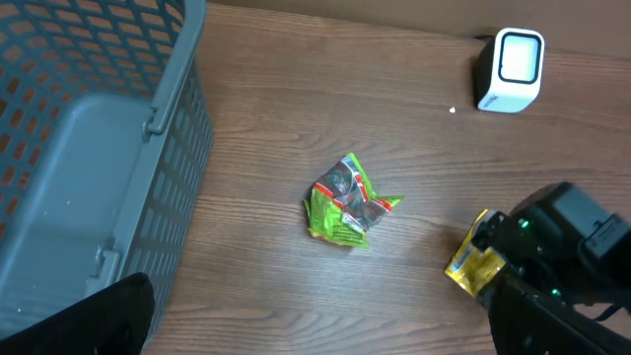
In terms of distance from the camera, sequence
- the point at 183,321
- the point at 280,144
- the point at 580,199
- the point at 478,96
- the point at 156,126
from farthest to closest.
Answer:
the point at 478,96, the point at 280,144, the point at 183,321, the point at 580,199, the point at 156,126

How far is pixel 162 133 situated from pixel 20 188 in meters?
0.376

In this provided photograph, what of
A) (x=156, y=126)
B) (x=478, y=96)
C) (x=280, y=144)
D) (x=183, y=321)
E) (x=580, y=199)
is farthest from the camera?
(x=478, y=96)

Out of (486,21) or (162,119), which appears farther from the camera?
(486,21)

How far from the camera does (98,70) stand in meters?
0.469

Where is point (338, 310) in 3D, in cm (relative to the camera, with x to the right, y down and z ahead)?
(3.1, 19.8, 48.1)

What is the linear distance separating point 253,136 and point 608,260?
476 millimetres

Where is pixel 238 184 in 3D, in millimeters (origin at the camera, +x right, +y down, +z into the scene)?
(-130, 10, 521)

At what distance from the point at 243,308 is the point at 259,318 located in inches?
1.13

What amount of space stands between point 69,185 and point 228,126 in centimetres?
26.0

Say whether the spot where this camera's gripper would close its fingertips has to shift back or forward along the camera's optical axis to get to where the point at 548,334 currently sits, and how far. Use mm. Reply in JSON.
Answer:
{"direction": "back", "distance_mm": 28}

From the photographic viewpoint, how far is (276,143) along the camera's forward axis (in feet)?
1.793

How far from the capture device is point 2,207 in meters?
0.437

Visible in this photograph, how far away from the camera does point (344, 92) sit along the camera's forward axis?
0.586 m

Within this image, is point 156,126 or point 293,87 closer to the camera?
point 156,126

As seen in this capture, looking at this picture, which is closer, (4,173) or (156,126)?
(156,126)

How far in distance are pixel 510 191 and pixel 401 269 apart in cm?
24.4

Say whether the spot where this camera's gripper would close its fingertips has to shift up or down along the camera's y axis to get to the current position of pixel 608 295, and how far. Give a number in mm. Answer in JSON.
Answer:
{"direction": "down", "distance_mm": 69}

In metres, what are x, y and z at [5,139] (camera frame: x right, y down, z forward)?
(-0.417, -0.052, 0.424)

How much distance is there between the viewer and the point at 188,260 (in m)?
0.482

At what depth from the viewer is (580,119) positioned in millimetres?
613

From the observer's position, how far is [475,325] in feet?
1.606

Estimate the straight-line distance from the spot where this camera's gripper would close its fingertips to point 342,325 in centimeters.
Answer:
42.4

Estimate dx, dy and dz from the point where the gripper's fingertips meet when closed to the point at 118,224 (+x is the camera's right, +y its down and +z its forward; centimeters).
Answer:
(-14.0, -0.1, 13.0)

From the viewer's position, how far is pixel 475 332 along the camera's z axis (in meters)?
0.487

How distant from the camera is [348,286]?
0.491 m

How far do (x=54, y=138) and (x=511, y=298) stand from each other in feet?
2.087
